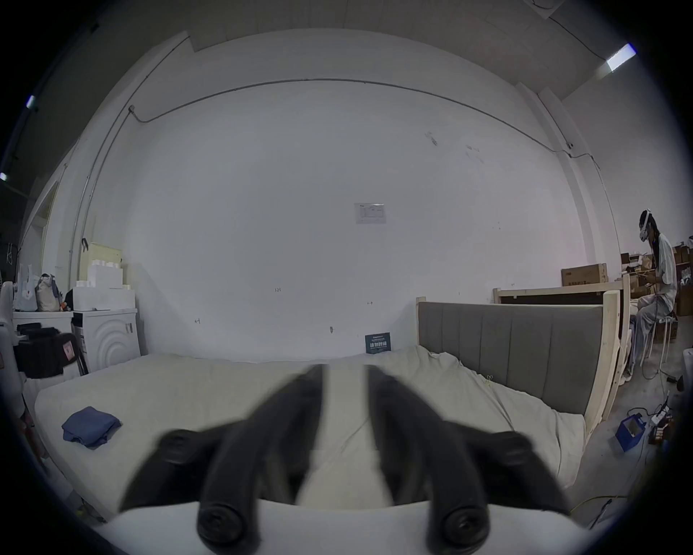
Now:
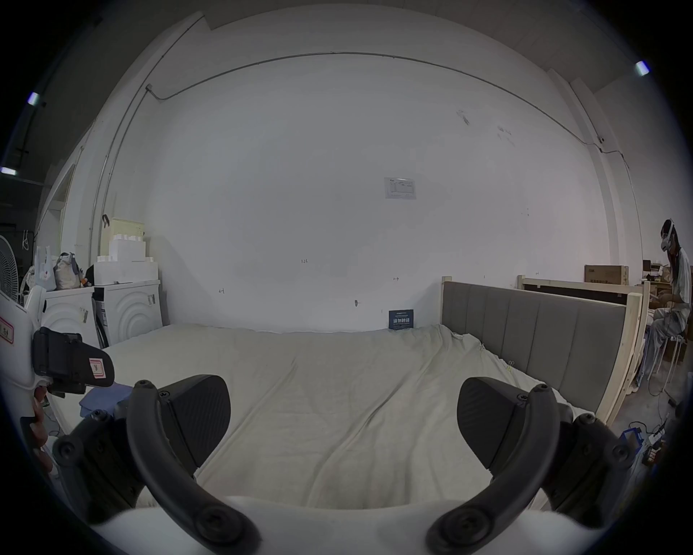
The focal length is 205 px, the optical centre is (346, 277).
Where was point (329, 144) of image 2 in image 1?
[300, 172]
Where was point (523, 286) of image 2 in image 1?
[499, 299]
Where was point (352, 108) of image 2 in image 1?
[323, 135]
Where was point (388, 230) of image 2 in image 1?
[360, 255]
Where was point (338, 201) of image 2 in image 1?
[310, 228]
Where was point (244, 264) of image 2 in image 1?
[219, 293]
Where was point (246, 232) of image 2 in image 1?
[220, 261]
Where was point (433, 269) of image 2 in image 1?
[407, 290]
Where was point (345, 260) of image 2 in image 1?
[319, 287]
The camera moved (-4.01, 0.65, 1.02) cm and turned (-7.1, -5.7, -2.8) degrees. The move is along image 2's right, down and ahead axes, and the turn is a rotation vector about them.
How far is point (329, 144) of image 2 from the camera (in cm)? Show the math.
Match in image 1: (300, 172)
Lens distortion: too large to triangulate
Depth ~ 129.9 cm
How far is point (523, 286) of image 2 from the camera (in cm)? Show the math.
Match in image 1: (499, 299)
Lens distortion: too large to triangulate
Depth ~ 133.9 cm
